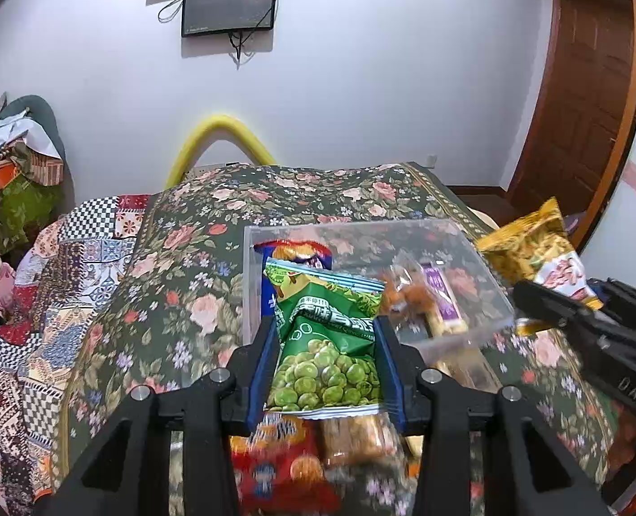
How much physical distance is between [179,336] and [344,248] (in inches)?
8.45

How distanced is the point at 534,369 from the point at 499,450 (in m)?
0.296

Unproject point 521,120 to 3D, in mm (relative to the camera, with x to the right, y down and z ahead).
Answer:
(1570, -1063, 1503)

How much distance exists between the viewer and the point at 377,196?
0.537m

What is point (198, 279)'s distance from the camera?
32.0 cm

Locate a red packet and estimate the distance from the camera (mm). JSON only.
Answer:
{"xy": [282, 466], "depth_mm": 155}

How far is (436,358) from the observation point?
227 millimetres

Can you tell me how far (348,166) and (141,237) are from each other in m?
1.207

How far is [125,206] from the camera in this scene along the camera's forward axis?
0.656 meters

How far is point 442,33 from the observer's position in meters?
1.017

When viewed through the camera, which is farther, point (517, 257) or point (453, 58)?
point (453, 58)

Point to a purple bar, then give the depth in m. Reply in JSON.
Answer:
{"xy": [439, 291], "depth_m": 0.299}

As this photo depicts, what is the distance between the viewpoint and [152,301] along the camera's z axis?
0.946 ft

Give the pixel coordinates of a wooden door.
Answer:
[587, 98]

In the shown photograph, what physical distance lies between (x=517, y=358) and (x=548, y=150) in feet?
6.654

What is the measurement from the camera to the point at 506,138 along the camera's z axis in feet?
5.268

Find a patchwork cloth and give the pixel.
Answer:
[58,278]

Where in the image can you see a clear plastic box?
(484, 273)

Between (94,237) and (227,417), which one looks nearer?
(227,417)

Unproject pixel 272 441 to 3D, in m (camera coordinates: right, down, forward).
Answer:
(-0.037, 0.143, 0.178)

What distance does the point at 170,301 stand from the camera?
11.39 inches

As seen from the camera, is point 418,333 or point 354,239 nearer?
point 418,333
